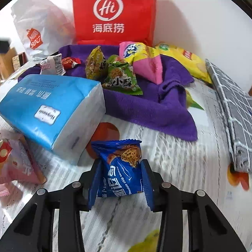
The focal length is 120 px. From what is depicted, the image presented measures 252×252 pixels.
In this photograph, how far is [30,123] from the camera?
0.274 ft

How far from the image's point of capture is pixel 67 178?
110mm

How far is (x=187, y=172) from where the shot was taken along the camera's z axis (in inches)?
4.81

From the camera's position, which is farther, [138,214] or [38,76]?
[38,76]

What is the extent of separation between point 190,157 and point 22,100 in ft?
0.715

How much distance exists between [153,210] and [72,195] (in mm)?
54

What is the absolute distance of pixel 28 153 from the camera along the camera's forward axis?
11.0cm

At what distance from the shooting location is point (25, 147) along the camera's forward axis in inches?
4.41

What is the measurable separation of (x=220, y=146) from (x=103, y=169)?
0.176 metres

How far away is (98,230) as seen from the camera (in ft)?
0.263

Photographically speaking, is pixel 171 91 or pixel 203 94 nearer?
pixel 171 91

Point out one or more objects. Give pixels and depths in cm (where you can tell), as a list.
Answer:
- blue chocolate chip cookie packet (123,168): 10.2 cm
- blue tissue pack (49,108): 9.1 cm
- pink snack bag (6,161)
- purple cloth (138,104): 13.6 cm
- yellow chips bag (183,58): 25.8 cm
- grey checked cloth (239,120)

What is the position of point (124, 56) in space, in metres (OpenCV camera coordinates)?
(-0.002, -0.137, 0.208)

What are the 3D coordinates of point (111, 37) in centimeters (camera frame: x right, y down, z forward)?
(-3.6, -24.2, 25.6)

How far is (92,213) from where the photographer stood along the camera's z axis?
91mm

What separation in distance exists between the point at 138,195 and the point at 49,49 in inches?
18.61

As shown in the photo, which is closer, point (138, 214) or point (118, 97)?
point (138, 214)

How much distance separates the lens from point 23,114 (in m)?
0.088
